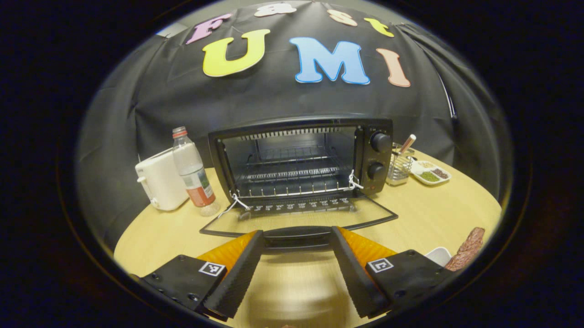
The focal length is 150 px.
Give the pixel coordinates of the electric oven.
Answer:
(300, 159)

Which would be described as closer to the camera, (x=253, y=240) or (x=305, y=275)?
(x=253, y=240)

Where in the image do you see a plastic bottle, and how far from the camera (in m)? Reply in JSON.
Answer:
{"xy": [194, 175], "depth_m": 0.260}

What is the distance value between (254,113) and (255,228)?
0.490m

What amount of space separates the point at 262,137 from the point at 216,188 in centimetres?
30.6

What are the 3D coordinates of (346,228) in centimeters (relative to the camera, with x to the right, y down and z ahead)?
(9.5, 12.4, 22.5)

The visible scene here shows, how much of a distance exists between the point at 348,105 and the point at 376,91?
0.614 ft

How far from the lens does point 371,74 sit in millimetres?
490

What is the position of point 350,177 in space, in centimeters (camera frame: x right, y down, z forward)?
(12.1, 2.6, 28.5)

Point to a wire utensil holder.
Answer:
(400, 167)

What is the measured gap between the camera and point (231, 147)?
286 mm

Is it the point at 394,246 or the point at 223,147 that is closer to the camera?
the point at 394,246

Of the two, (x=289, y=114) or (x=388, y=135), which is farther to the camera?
(x=289, y=114)

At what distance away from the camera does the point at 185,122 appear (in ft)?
1.706

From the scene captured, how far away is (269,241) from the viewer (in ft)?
0.491

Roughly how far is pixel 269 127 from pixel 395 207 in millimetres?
320

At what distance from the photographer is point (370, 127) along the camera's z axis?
230 mm

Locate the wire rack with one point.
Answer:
(292,175)

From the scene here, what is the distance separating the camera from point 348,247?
3.75 inches

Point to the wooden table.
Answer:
(438, 210)

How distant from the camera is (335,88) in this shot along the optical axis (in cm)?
51.8

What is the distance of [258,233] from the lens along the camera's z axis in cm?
13.6

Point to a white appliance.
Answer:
(160, 184)
